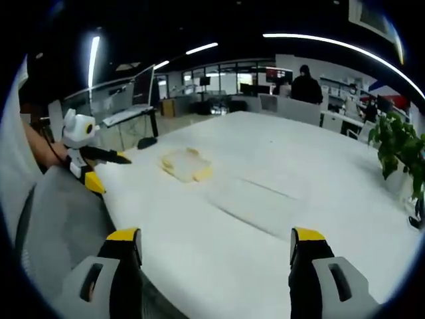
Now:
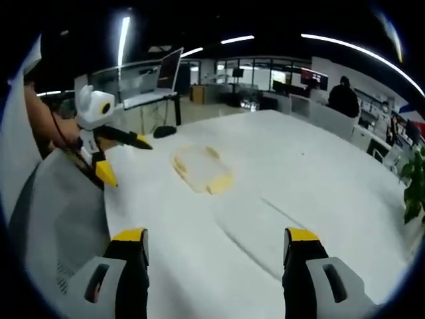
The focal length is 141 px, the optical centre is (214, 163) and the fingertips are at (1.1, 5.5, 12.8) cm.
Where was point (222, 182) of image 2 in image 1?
[206, 172]
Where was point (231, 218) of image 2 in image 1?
[219, 197]
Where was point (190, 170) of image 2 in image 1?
[177, 167]
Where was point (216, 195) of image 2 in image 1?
[202, 182]
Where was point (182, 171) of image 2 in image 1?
[170, 169]
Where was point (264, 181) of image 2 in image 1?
[242, 166]
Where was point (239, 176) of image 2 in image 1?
[219, 166]
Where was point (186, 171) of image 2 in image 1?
[173, 169]
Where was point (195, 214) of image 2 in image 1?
[188, 198]
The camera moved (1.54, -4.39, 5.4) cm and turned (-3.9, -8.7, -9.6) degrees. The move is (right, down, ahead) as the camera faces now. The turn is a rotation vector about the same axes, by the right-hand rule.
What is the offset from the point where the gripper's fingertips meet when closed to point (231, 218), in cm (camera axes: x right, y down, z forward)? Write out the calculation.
In image 1: (219, 197)
Lens distortion: too large to triangulate
Estimated depth ≈ 23.8 cm
Right of the camera ≈ 3.1 cm
Down from the camera ≈ 9.9 cm
Offset = (right, down, depth) - fingertips = (3.1, 9.9, 23.8) - (1.1, 5.5, 12.8) = (2.0, 4.4, 11.0) cm
Between the fingers? no
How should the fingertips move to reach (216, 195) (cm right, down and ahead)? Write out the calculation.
In image 1: (202, 182)
Lens distortion: small
With the camera's turn undone = (202, 182) rotated by (3.9, 8.7, 9.6) degrees = (221, 172)
Parallax in y = 172 - 195 = -23 px
Pixels from centre = 172 - 163 = 9 px
Depth = (focal length * move down - pixels from centre * move ahead) / parallax = (141 * (-4.39) - 9 * 5.4) / (-23) = (-618.99 - 48.6) / (-23) = -667.59 / (-23) = 29.0 cm
Right of the camera = (x - centre x) * depth / focal length = (216 - 214) * 29.0 / 141 = 0.4 cm
Down from the camera = (y - centre y) * depth / focal length = (195 - 163) * 29.0 / 141 = 6.6 cm
Offset = (right, down, depth) - fingertips = (0.4, 6.6, 29.0) - (1.1, 5.5, 12.8) = (-0.7, 1.1, 16.2) cm
Between the fingers? no
